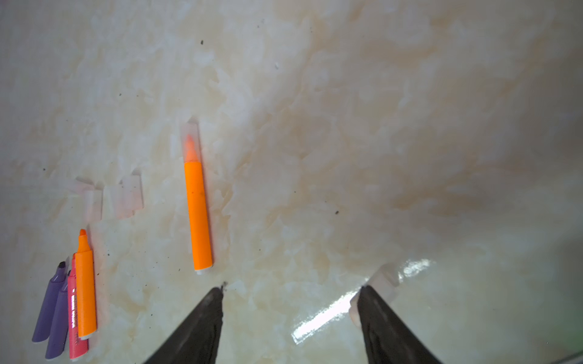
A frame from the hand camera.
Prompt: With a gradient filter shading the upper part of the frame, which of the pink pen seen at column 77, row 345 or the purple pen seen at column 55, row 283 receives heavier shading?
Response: the purple pen

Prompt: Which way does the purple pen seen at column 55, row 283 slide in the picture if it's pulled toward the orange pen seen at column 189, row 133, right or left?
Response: right

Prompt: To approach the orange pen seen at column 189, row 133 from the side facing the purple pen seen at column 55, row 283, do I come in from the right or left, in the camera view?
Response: left

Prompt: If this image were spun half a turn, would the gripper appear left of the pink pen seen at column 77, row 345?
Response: yes

